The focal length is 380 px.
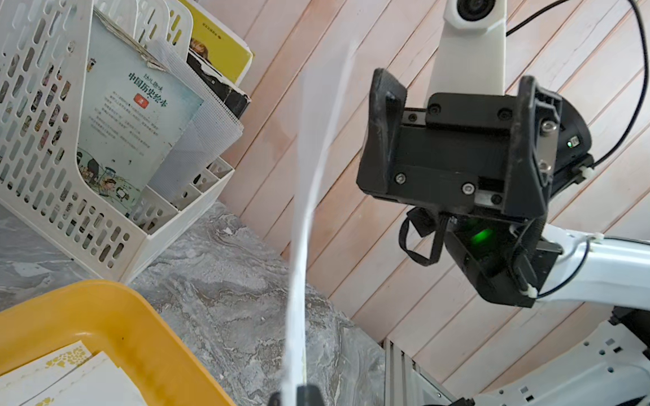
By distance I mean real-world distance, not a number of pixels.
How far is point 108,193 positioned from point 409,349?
2.134 feet

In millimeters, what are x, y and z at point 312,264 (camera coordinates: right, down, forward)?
(-31, 120, 803)

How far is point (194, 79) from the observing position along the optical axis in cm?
47.1

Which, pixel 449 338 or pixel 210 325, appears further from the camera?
pixel 449 338

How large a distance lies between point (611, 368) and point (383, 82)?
40.9 centimetres

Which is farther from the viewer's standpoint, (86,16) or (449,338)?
(449,338)

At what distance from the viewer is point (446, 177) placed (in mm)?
242

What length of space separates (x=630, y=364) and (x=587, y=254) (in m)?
0.164

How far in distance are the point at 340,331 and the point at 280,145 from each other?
13.88 inches

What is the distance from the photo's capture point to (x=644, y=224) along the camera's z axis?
704 millimetres

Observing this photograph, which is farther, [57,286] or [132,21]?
[132,21]

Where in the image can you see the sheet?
(313,170)

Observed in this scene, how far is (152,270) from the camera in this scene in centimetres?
50.1

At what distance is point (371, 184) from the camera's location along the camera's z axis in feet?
0.830

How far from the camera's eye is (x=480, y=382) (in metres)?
0.816

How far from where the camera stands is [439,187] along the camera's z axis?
24.2cm

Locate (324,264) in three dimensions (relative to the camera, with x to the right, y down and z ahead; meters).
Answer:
(-0.005, 0.119, 0.798)

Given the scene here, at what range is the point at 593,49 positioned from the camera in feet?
2.141
